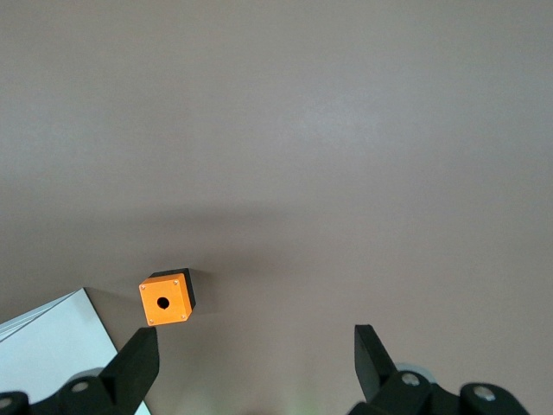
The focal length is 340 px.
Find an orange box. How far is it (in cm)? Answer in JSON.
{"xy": [166, 291], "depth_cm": 57.6}
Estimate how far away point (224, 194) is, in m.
0.612
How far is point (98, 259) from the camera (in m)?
0.636
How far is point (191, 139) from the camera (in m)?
0.598
